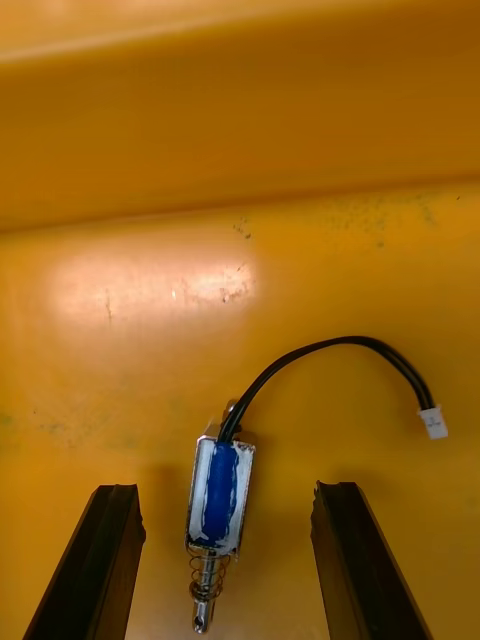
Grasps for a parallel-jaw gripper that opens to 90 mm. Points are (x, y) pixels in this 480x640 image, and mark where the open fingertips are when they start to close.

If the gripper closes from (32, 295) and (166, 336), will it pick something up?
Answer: No

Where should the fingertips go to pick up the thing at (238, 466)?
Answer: [[159, 446], [294, 499]]

